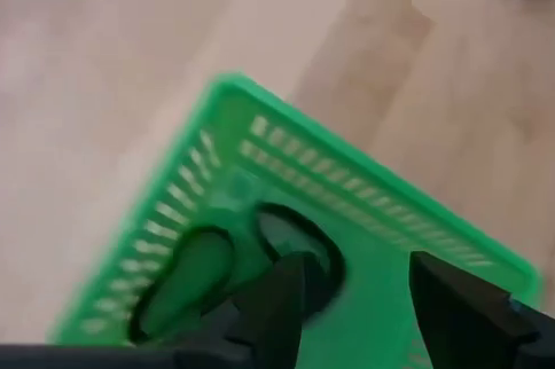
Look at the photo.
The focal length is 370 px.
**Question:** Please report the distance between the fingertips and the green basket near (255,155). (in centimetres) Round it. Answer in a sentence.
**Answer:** Measured from the fingertips, the green basket near (255,155) is 7 cm away.

